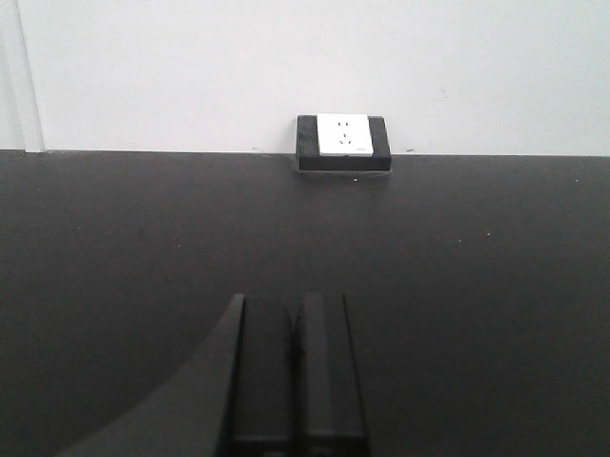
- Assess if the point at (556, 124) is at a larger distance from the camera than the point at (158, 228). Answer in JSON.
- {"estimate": true}
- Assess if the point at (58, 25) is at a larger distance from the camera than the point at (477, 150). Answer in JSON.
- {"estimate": false}
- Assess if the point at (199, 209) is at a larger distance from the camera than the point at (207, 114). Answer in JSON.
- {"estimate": false}
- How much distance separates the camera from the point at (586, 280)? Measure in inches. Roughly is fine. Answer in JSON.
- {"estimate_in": 18}
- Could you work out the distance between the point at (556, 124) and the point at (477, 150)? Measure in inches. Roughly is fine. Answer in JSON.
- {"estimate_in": 5}
